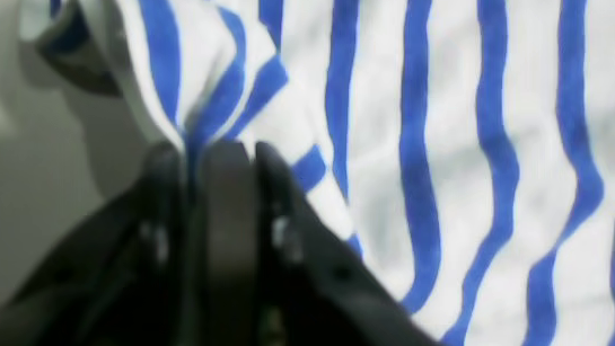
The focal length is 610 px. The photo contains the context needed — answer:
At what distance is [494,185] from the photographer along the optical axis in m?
0.15

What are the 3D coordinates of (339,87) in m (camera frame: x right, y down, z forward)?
(0.007, -0.020, 0.149)

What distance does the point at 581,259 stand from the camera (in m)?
0.16

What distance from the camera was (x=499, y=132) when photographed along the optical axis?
6.04 inches

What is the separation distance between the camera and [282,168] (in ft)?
0.34

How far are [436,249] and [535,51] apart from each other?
0.170 ft

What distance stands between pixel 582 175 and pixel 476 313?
41 millimetres

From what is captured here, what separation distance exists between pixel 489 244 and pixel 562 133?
0.102ft

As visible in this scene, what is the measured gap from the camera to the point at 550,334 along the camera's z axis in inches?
6.19

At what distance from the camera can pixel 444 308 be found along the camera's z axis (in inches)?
5.96

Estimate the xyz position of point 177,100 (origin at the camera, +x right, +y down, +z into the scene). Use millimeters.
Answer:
(-25, -14, 117)

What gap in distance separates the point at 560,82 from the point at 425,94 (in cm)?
3.1

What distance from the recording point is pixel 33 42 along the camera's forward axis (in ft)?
0.46

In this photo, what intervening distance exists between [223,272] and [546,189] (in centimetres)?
9.5

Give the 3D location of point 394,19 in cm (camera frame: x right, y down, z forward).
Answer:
(1.9, -3.6, 15.1)

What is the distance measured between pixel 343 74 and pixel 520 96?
4.1 cm

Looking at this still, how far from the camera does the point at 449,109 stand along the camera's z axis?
0.15 m

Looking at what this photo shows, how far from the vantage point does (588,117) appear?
156mm
